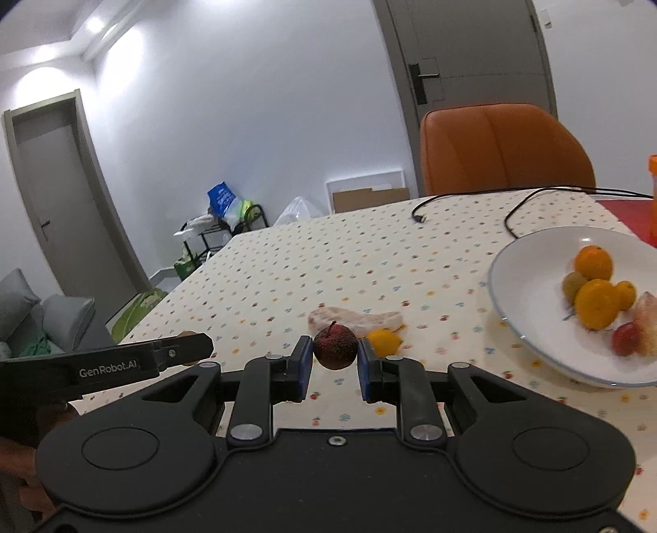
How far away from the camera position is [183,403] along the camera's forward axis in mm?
65

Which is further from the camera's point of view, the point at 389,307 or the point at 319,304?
the point at 319,304

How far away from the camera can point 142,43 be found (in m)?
1.468

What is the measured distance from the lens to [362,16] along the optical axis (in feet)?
3.992

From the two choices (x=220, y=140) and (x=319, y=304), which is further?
(x=220, y=140)

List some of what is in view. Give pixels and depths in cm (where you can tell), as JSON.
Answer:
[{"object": "stem", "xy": [330, 326]}, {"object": "small yellow-orange fruit", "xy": [384, 342], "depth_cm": 23.0}, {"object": "orange chair", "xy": [501, 146], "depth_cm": 60.2}, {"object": "white plate", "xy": [529, 270], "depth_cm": 24.6}, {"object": "black cable", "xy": [513, 212]}]

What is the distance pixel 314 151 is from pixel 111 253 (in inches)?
78.08

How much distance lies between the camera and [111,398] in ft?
0.840

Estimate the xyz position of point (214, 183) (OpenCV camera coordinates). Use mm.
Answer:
(-859, -623, 1969)

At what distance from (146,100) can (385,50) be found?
1.762 meters

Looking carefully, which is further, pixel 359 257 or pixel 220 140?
pixel 220 140

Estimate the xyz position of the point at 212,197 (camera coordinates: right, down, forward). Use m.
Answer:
(-0.776, -0.462, 1.751)

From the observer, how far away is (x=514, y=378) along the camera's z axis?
180 millimetres

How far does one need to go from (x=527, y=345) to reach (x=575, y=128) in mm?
1579

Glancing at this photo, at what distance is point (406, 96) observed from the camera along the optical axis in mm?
1408

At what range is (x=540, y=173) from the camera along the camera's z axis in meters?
0.588

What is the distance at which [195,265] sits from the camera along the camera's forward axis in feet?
7.022

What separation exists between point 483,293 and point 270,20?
1.902 meters
